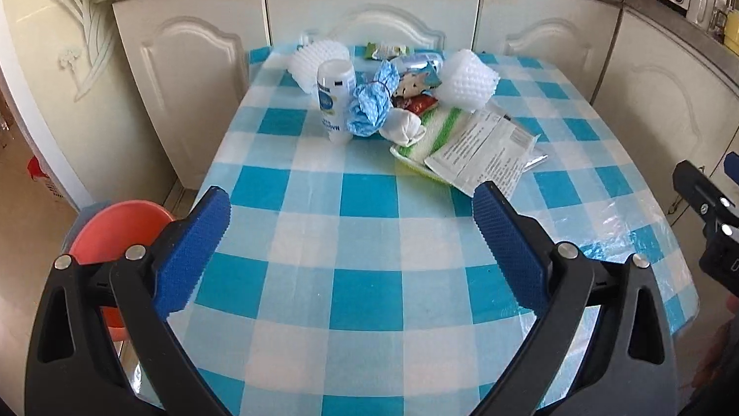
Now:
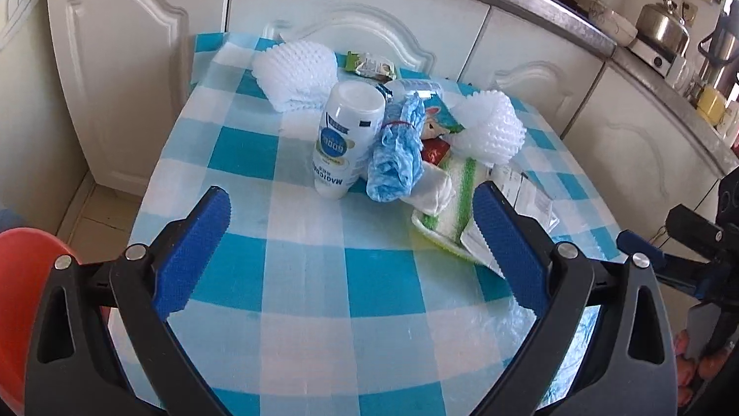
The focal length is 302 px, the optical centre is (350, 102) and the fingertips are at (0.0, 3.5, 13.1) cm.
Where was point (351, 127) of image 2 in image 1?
[331, 87]
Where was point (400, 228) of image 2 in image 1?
[388, 160]
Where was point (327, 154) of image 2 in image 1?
[324, 109]
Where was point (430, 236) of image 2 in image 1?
[406, 162]
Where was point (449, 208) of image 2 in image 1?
[423, 143]
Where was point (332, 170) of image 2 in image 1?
[330, 119]
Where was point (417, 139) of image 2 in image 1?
[382, 91]
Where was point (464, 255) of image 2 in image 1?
[433, 176]
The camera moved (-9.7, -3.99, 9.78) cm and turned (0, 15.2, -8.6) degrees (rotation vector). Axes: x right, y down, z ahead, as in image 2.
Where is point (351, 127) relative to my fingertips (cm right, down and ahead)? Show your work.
Match in image 1: (331, 87)
Lens distortion: small
Without the rotation = (331, 87) rotated by (0, -15.2, 8.6) degrees = (250, 77)
Parallax in x = 250 − 351 = -101 px
Pixels from centre = 250 − 350 = -100 px
Depth = (focal length × move right − pixels from centre × move ahead) / parallax = (302 × (-9.7) − (-100) × 9.78) / (-101) = (-2929.4 − (-978)) / (-101) = -1951.4 / (-101) = 19.3 cm
Right of the camera = (x − centre x) × depth / focal length = (351 − 350) × 19.3 / 302 = 0.1 cm
Down from the camera = (y − centre y) × depth / focal length = (127 − 102) × 19.3 / 302 = 1.6 cm
From the fingertips = (right, down, depth) − fingertips = (0.1, 1.6, 19.3) − (0.0, 3.5, 13.1) = (0.1, -1.9, 6.2) cm
If I closed now, would that point be between the fingertips? no
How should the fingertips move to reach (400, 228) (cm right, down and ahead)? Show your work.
Match in image 1: (388, 160)
Lens distortion: small
Without the rotation = (388, 160) rotated by (0, -15.2, 8.6) degrees = (298, 159)
Parallax in x = 298 − 400 = -102 px
Pixels from centre = 298 − 350 = -52 px
Depth = (focal length × move right − pixels from centre × move ahead) / parallax = (302 × (-9.7) − (-52) × 9.78) / (-102) = (-2929.4 − (-508.56)) / (-102) = -2420.84 / (-102) = 23.7 cm
Right of the camera ≈ 4.2 cm
Down from the camera ≈ 10.6 cm
From the fingertips = (right, down, depth) − fingertips = (4.2, 10.6, 23.7) − (0.0, 3.5, 13.1) = (4.2, 7.1, 10.6) cm
If I closed now, would that point be between the fingertips? no
